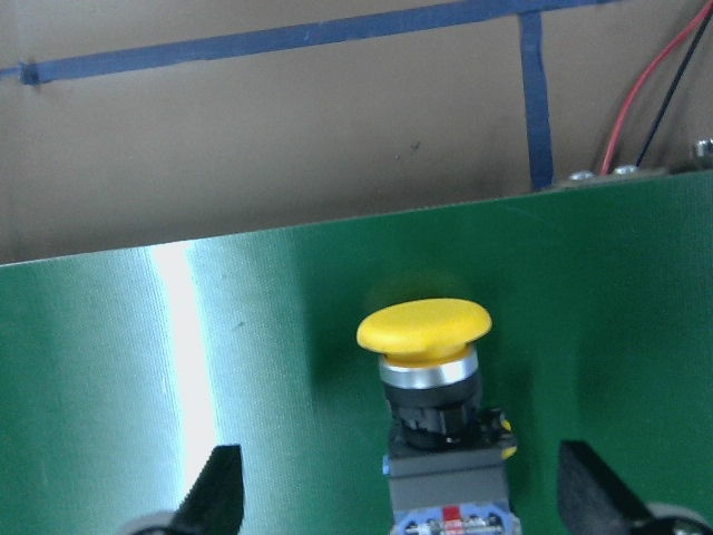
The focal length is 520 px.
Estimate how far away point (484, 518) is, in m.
0.151
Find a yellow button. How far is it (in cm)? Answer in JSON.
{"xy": [429, 331], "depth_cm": 15.2}
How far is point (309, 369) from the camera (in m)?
0.178
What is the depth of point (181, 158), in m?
0.249
